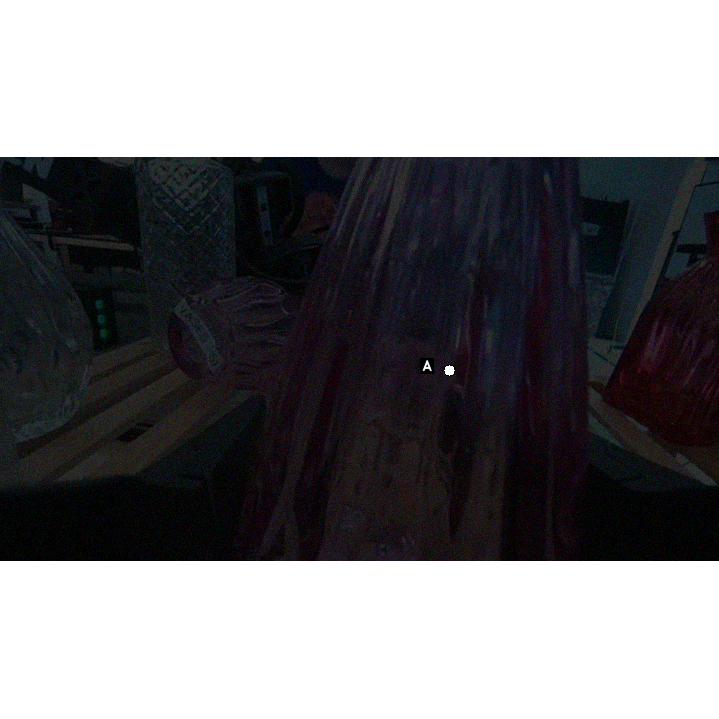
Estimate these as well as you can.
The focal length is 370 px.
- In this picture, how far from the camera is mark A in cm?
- Around 7 cm
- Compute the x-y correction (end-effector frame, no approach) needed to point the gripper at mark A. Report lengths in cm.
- 1 cm to the right, 3 cm up
